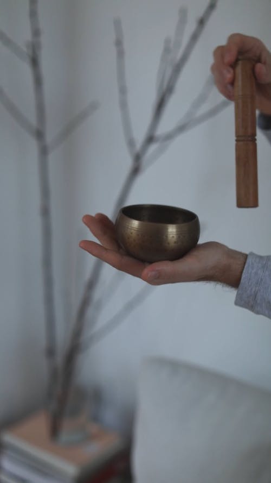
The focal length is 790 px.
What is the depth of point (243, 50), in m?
1.021
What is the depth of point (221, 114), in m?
1.347
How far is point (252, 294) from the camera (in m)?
0.976
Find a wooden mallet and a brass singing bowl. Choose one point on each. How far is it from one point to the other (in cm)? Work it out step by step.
Wooden mallet: pixel (245, 135), depth ≈ 98.8 cm
Brass singing bowl: pixel (156, 231), depth ≈ 91.4 cm
Offset across the image ≈ 16.6 cm
Depth offset = 98.8 - 91.4 = 7.4 cm
Total distance = √(offset across the image² + depth offset²) = √(16.6² + 7.4²) = 18.2 cm
